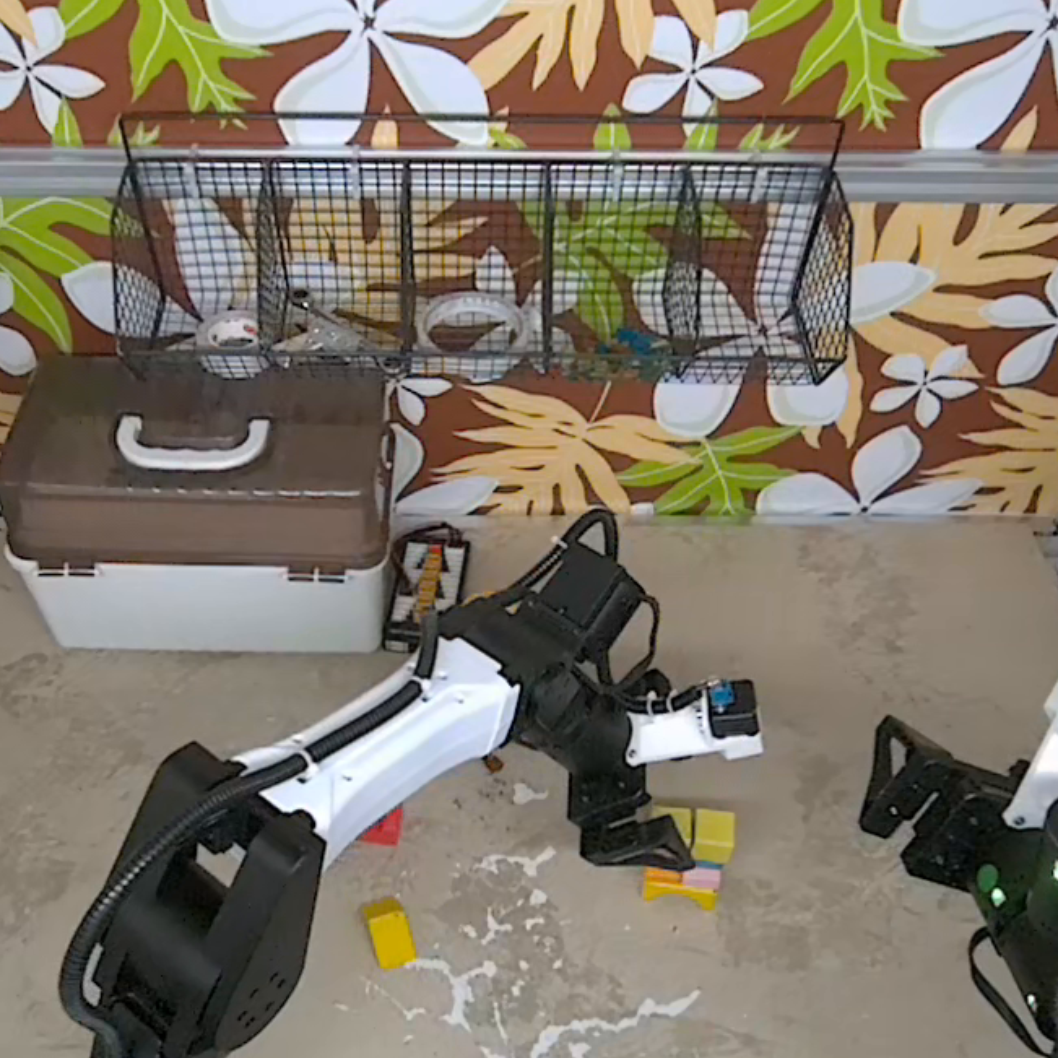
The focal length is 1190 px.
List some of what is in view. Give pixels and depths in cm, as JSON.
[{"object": "yellow wooden block", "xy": [390, 925], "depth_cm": 93.2}]
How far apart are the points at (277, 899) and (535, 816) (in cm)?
48.8
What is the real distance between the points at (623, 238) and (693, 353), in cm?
15.7
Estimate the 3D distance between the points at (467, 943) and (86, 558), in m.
0.451
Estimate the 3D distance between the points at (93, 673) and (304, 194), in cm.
47.0
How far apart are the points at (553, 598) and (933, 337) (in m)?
0.557
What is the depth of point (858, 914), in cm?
95.9
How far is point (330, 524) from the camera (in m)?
1.020
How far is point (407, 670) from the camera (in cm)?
66.1
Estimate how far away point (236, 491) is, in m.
0.950
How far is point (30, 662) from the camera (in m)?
1.116
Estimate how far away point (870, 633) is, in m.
1.142
